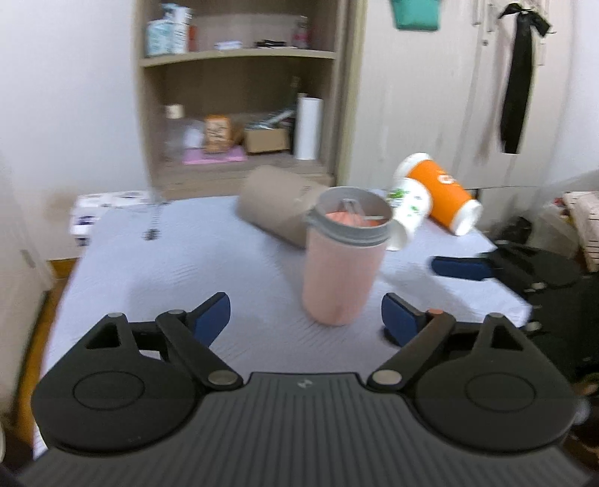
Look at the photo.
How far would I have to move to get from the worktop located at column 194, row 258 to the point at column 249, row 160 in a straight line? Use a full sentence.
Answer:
The Euclidean distance from the worktop located at column 194, row 258 to the point at column 249, row 160 measures 512 mm.
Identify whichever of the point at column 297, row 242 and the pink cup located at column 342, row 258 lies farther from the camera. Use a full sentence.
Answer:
Between the point at column 297, row 242 and the pink cup located at column 342, row 258, the more distant from the lens is the point at column 297, row 242.
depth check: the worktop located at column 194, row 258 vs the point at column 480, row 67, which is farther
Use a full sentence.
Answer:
Comparing the worktop located at column 194, row 258 with the point at column 480, row 67, the object at greater depth is the point at column 480, row 67.
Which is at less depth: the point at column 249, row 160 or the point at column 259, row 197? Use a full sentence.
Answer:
In the depth comparison of the point at column 249, row 160 and the point at column 259, row 197, the closer one is the point at column 259, row 197.
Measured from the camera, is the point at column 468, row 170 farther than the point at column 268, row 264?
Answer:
Yes
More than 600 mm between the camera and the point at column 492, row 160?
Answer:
Yes
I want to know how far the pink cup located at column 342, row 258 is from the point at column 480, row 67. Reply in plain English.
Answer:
Straight-line distance, the pink cup located at column 342, row 258 to the point at column 480, row 67: 810 mm.
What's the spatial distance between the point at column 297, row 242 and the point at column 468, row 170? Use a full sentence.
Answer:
The point at column 297, row 242 and the point at column 468, row 170 are 780 mm apart.
